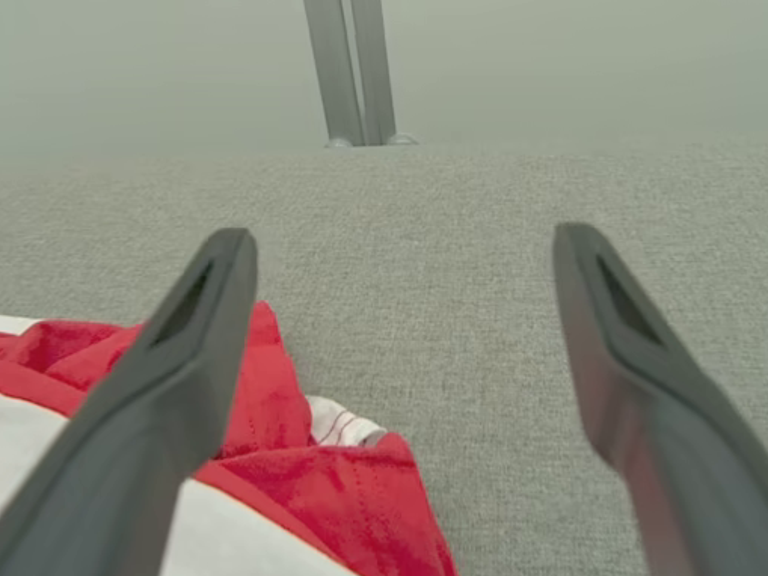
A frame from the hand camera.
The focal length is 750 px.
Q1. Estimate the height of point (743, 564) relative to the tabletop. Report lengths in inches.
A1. It's 5.5 inches up.

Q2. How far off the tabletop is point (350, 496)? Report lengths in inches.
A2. Its height is 0.8 inches.

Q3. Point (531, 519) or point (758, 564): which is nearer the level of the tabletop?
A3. Point (531, 519) is lower.

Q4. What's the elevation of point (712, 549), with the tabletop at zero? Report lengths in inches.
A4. It's 5.5 inches up.

